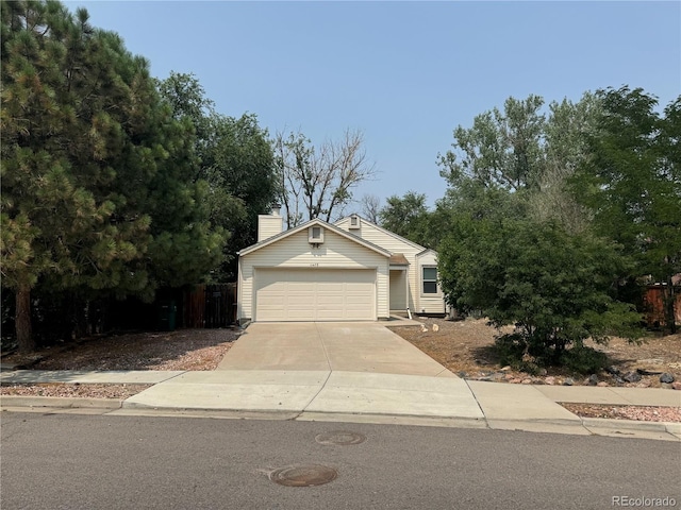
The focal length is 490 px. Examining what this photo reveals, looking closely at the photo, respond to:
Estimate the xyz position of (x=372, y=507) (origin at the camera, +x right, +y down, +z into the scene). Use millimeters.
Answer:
(266, 2068, 4051)

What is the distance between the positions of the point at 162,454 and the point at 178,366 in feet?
19.9

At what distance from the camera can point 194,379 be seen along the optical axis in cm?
945

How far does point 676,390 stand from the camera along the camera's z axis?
29.5 feet

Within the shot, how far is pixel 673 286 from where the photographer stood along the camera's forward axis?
17.8 metres

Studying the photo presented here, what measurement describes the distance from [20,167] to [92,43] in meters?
3.32

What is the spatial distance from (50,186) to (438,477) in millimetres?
8653

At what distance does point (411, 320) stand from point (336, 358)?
10.1 m

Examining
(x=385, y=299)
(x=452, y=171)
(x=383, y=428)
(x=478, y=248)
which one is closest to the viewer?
(x=383, y=428)

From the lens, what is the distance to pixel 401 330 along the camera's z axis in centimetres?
1788

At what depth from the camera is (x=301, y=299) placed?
66.4ft

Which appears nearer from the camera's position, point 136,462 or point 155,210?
point 136,462

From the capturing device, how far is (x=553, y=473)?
16.0 ft

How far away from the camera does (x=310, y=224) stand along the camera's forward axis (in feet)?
67.2

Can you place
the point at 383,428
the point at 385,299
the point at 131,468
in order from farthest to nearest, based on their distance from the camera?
the point at 385,299
the point at 383,428
the point at 131,468

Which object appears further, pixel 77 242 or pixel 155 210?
pixel 155 210

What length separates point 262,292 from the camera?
20.1 meters

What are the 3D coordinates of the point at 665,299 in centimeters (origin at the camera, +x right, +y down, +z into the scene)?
(1128, 153, 1717)

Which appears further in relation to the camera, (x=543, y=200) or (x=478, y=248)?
(x=543, y=200)

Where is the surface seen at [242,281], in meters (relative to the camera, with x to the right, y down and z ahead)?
(-3.96, 1.05, 19.89)

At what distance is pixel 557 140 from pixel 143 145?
34662 mm

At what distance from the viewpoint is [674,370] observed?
1088 cm

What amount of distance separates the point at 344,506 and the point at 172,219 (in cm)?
1097
